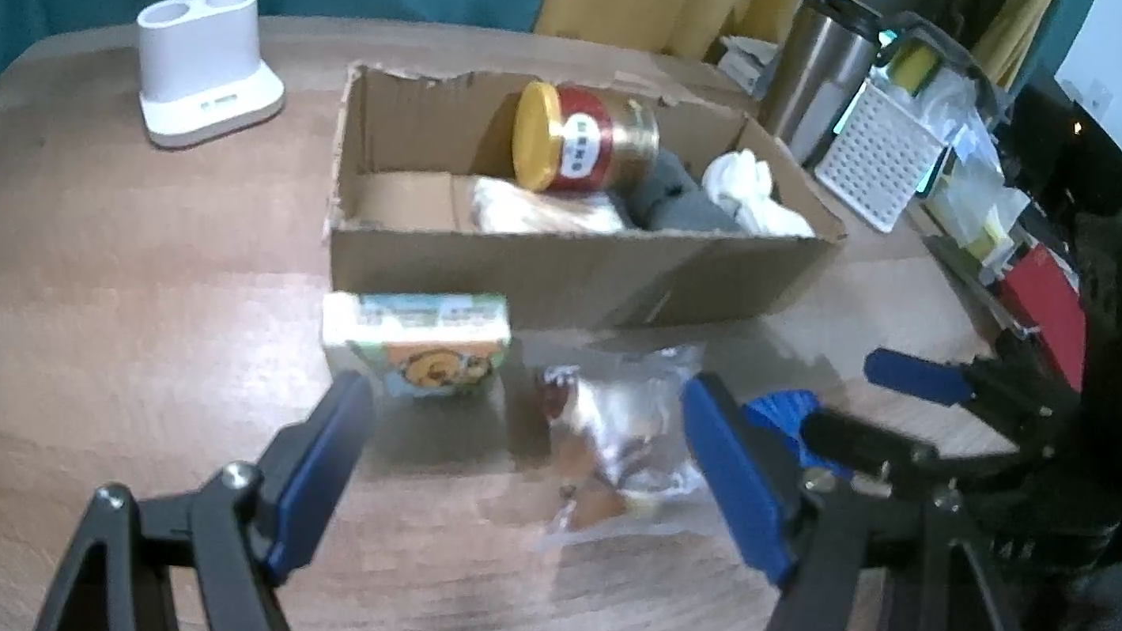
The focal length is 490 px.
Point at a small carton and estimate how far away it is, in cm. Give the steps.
Position in the image: (421, 345)
Opposite edges: (323, 343), (507, 347)
Apparent size = sqrt((507 - 323)^2 + (347 - 343)^2) = 184 px
Real size: about 6.1 cm
Depth = focal length * real size / apparent size = 490 * 6.1 / 184 = 16.2 cm
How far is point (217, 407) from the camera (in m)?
0.157
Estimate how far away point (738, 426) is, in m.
0.089
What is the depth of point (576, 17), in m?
0.495
